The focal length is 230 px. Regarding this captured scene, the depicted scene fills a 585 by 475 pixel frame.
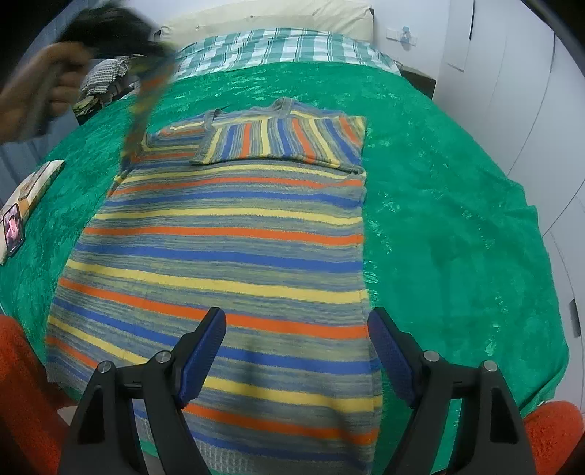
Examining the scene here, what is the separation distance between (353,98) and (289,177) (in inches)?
13.43

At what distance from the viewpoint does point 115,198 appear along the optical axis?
0.252m

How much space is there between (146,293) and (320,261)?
0.161 m

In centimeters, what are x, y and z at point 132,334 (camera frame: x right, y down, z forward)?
(-14.3, 7.3, 14.8)

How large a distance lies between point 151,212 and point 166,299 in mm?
125

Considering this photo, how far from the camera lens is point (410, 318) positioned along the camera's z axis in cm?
15.9

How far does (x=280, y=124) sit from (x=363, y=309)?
0.313 meters

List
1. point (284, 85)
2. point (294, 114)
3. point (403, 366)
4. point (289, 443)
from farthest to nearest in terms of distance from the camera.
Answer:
1. point (284, 85)
2. point (294, 114)
3. point (289, 443)
4. point (403, 366)

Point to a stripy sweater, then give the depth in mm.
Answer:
(227, 249), 197 mm

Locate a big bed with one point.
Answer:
(457,227)

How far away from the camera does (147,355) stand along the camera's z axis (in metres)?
0.139

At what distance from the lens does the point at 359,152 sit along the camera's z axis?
0.923 ft

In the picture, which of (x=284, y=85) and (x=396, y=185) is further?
(x=284, y=85)

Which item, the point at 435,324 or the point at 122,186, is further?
the point at 122,186

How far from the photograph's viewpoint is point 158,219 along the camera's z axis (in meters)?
0.222

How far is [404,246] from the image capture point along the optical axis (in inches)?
7.79

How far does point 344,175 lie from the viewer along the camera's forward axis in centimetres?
25.5

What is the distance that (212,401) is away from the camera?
126 millimetres

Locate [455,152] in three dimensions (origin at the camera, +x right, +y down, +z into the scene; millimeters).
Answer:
(281, -173, 293)
